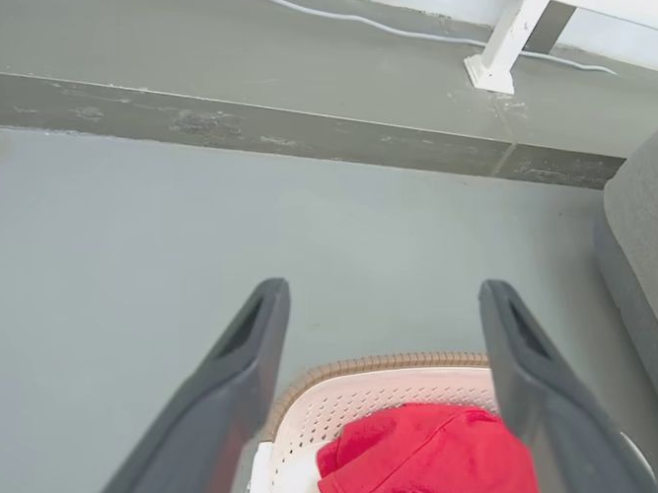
(1) Estimate the camera's range to the white railing post near [496, 72]. In inches, please. Round it. Leave out the unit.
Solution: 30
(2) Is the separation between the basket near [378, 364] and the camera under 11 in? Yes or no?
Solution: No
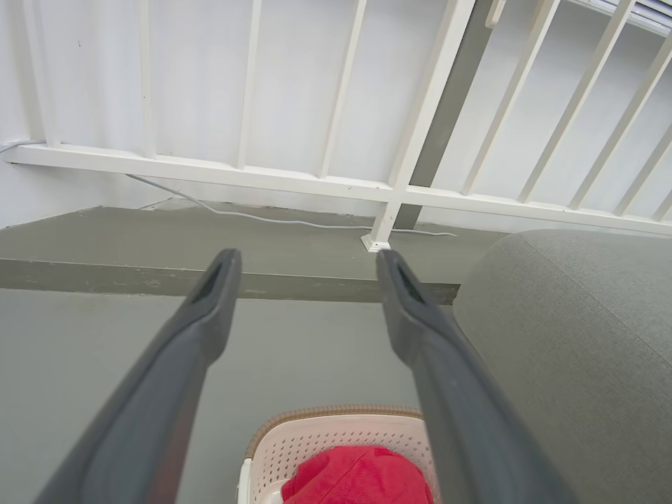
(3) Estimate the camera's range to the red cloth near [356, 475]. In inches, please. Round it. Leave out the unit.
Solution: 18
(4) Is the separation between the surface at [331, 117] and the camera under 50 in? Yes or no?
Solution: Yes
